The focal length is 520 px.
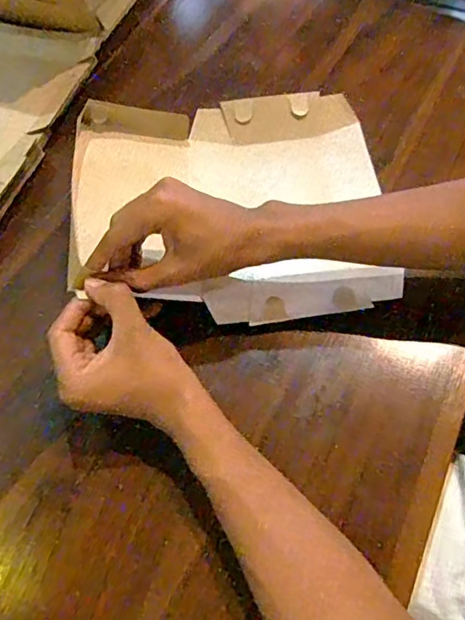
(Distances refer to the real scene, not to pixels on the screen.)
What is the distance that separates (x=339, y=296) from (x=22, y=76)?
1.479 ft

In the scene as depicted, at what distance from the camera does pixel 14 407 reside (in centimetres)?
48.3

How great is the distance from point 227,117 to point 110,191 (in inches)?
5.98

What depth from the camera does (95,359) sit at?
0.392 meters

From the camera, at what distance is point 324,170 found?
528mm

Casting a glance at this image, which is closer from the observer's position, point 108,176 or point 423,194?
point 423,194

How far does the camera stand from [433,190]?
1.223 ft

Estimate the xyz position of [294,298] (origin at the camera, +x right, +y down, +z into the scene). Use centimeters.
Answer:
(5.7, -1.3, 46.1)

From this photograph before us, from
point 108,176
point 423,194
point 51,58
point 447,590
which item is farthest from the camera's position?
point 51,58

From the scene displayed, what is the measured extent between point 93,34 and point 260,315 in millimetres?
407

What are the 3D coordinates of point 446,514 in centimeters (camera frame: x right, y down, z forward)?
(17.4, 15.9, 43.7)

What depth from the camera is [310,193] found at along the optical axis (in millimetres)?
526

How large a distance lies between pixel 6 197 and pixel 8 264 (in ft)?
0.209

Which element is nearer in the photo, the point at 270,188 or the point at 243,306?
the point at 243,306

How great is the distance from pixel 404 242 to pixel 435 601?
283 mm

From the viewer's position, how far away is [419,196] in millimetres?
376

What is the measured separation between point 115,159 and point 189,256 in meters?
0.170

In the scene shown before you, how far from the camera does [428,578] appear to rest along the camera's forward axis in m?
0.436

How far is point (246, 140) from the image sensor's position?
0.536 meters

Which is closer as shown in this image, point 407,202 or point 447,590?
point 407,202

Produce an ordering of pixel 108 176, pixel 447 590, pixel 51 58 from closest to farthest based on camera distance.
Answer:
1. pixel 447 590
2. pixel 108 176
3. pixel 51 58

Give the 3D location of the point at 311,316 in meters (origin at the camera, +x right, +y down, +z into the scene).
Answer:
(0.070, 0.002, 0.451)

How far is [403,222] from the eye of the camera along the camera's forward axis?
0.378 meters
